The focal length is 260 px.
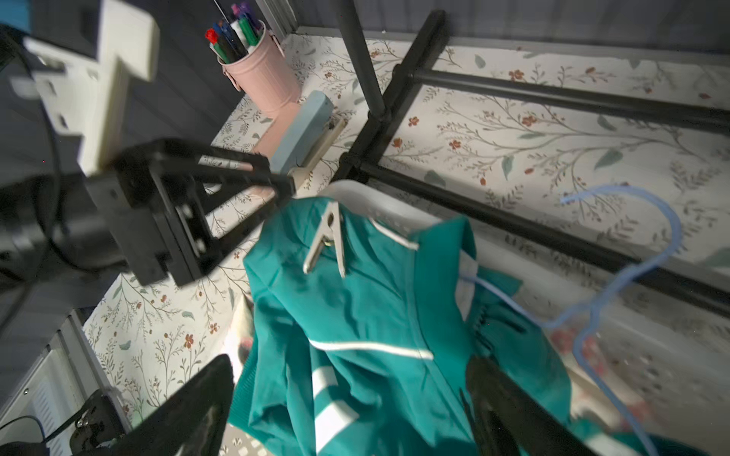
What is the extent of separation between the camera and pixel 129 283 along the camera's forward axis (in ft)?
1.539

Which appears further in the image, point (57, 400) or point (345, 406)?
point (57, 400)

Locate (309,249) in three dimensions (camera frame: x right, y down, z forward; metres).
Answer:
(-0.036, 0.019, 0.206)

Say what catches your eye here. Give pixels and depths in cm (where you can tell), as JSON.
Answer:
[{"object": "grey clothespin", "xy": [327, 241], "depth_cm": 20.1}, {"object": "blue wire hanger", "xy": [632, 276]}]

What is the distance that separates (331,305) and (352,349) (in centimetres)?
3.2

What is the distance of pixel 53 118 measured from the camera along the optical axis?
14.2cm

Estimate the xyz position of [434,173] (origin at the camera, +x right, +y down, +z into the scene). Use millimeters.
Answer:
(108, -63, 343)

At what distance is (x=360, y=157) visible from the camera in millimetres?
347

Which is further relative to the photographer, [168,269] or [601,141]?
[601,141]

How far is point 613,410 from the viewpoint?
153 millimetres

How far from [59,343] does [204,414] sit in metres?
0.655

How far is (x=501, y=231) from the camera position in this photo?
0.290 metres

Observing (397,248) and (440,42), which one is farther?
(440,42)

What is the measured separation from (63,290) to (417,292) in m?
0.663

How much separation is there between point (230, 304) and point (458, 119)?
0.413 metres

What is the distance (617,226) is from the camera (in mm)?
256

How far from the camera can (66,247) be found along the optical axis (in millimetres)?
146

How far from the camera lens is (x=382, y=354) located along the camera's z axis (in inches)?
6.81
